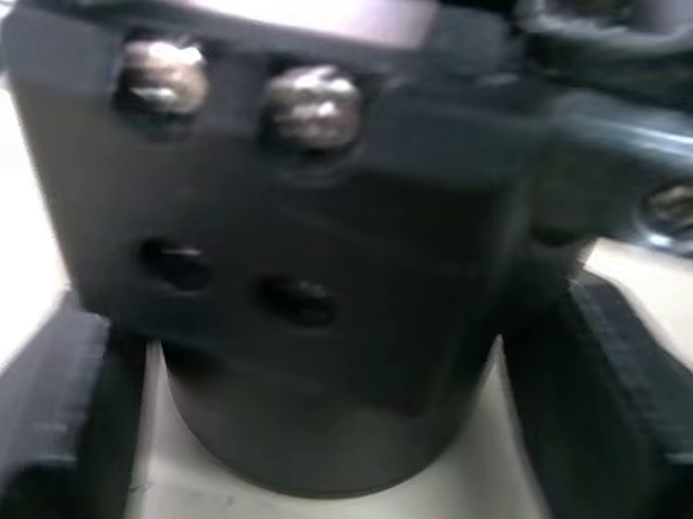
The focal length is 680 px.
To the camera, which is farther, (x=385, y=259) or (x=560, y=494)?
(x=560, y=494)

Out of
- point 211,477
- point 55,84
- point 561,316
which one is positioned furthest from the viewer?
point 211,477

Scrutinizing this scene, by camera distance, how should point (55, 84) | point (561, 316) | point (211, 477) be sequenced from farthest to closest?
point (211, 477)
point (561, 316)
point (55, 84)

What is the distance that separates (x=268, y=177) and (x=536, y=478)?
50 mm

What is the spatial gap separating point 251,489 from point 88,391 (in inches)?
1.49

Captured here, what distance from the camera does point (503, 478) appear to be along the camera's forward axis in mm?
94

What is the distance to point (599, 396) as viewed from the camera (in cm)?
6.6

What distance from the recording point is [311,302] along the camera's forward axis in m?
0.056

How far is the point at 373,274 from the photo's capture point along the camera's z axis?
0.165ft

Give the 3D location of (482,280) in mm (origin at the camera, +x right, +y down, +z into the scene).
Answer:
(10, 1, 51)

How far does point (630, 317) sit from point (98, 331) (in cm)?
5.4

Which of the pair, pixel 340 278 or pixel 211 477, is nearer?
pixel 340 278

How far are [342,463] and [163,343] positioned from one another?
25 millimetres

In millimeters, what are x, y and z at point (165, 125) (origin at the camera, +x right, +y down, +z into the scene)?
(-13, -10, 47)

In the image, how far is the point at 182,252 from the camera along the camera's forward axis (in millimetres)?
55

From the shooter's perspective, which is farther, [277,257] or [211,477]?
[211,477]

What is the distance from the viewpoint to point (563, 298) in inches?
2.88

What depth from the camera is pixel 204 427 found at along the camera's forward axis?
0.083 metres

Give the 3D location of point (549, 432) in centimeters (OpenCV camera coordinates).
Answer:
(2.1, 1.8, 7.4)

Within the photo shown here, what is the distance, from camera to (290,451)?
0.254 ft

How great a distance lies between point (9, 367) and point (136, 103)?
0.107ft

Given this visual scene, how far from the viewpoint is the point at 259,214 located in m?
0.049
